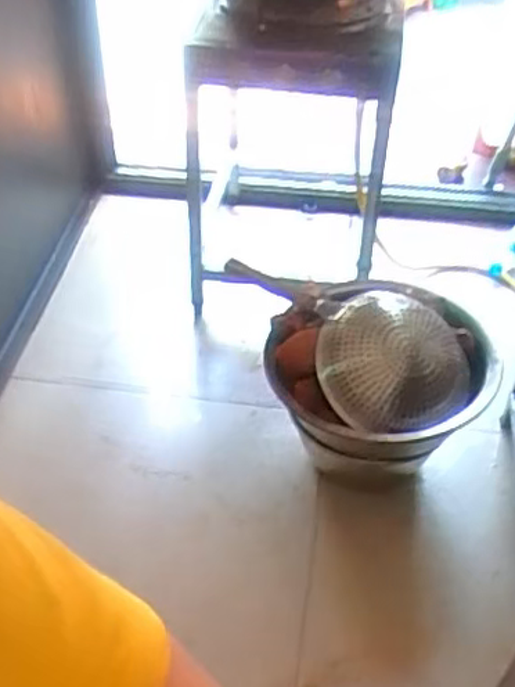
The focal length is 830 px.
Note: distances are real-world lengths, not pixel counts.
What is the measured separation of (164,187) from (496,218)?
0.878 m

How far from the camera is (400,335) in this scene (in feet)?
4.913

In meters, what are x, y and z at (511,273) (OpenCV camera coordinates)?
(0.650, -0.176, 2.176)

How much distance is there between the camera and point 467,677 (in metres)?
1.296

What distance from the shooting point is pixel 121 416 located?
1778 mm

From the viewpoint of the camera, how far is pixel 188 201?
6.778ft

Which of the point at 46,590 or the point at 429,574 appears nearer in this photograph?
the point at 46,590

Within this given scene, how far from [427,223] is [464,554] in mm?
995

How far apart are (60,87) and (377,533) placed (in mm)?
1292

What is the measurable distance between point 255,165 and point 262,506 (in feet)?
3.434

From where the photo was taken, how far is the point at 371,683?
133.7cm

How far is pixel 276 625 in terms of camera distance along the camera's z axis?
1445mm

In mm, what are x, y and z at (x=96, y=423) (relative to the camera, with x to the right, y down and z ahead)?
(-350, 173, 1780)

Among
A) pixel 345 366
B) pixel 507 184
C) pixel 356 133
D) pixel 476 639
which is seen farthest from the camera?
pixel 507 184

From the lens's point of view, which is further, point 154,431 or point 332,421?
point 154,431

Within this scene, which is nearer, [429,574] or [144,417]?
[429,574]

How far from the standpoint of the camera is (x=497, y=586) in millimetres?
1474

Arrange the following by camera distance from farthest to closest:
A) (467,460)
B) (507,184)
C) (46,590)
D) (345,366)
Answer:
(507,184), (467,460), (345,366), (46,590)

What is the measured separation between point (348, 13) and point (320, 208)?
0.675 meters

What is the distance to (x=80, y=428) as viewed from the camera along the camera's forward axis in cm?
177.6

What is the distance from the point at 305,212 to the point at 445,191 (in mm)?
376

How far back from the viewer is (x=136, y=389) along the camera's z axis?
1.805 m

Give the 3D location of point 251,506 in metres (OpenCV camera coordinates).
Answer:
(-0.012, 0.311, 1.563)
